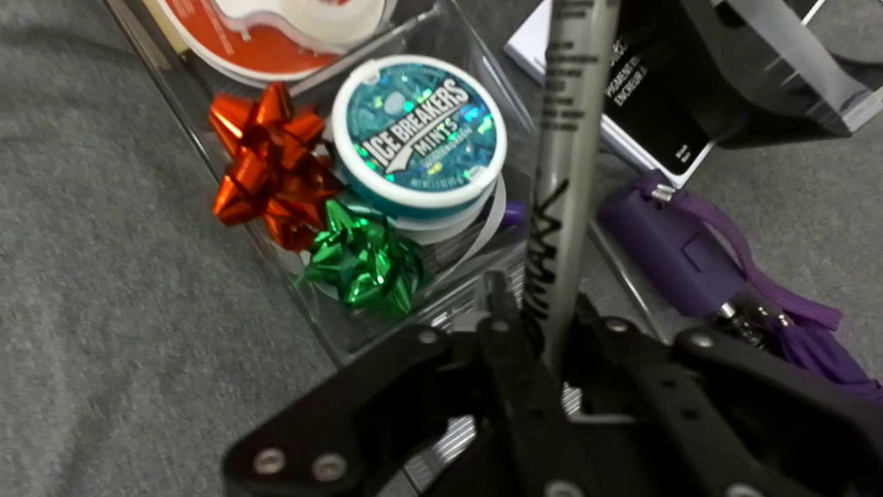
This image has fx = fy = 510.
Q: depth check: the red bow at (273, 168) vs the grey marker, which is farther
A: The red bow is further.
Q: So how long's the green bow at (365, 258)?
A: Somewhere around 5.6 cm.
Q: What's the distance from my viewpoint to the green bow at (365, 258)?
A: That's 21.5 cm.
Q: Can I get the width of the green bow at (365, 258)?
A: 4.0 cm, roughly.
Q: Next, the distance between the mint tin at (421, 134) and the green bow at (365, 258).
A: Around 5.9 cm.
